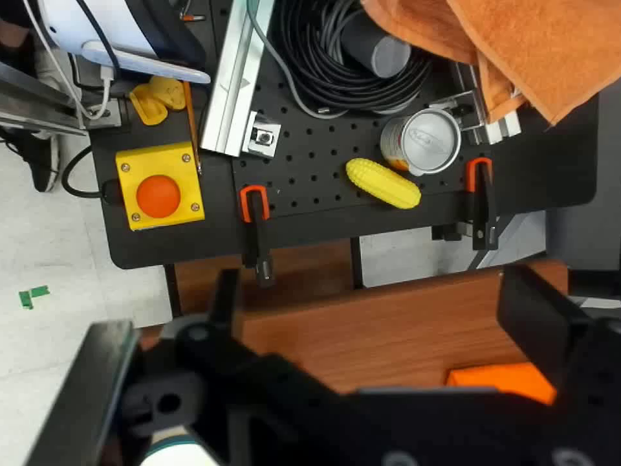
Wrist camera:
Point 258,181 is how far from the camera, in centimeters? 51.6 cm
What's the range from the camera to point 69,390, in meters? 0.093 m
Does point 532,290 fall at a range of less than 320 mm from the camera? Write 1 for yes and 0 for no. 1
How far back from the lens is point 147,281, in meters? 1.248 m
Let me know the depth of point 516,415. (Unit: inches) 3.7 in
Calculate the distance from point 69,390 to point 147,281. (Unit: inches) 48.1 in
